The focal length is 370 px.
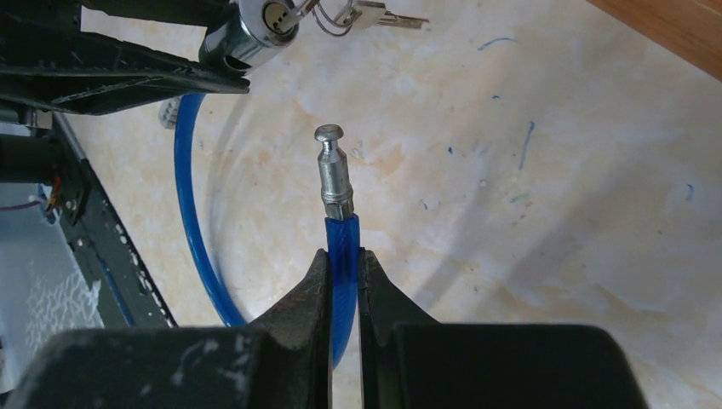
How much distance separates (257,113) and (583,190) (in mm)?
228

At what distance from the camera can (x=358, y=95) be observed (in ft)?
0.768

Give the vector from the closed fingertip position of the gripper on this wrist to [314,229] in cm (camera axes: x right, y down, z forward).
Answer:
(-2.9, -0.5, 11.1)

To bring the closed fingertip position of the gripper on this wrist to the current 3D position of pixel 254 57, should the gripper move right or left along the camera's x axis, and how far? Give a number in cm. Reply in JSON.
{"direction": "left", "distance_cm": 3.9}

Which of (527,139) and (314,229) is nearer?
(527,139)

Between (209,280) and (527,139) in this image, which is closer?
(527,139)

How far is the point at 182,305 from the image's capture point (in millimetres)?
361

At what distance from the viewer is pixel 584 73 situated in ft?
0.545

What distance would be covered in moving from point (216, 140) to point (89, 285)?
1.021 feet

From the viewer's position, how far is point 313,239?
0.261 meters

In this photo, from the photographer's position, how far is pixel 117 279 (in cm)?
43.1

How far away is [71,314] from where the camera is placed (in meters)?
0.506

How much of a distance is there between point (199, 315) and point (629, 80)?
36.3 cm

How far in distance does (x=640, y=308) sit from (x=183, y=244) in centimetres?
35.3

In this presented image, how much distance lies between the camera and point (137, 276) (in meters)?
0.407

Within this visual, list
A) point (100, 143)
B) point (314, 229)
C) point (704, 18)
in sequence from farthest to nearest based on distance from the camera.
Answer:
point (100, 143) > point (314, 229) > point (704, 18)

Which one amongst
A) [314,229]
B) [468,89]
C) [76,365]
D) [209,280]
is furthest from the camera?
[209,280]

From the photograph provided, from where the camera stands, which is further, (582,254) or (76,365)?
(582,254)

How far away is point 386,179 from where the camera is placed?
226 mm

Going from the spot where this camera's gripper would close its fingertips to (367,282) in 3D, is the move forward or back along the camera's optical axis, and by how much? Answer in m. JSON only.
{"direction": "back", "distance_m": 0.043}

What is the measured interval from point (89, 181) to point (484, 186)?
1.610ft

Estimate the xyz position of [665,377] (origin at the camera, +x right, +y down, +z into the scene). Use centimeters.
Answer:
(12.9, 7.3, 15.5)

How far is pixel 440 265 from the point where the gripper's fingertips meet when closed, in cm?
7.9

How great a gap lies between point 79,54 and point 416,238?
17.3cm

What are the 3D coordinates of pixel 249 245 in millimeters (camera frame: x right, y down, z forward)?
(-91, 32, 300)

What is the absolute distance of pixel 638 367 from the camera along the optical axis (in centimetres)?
16.0

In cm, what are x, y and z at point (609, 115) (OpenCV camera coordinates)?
(11.0, -4.1, 16.2)
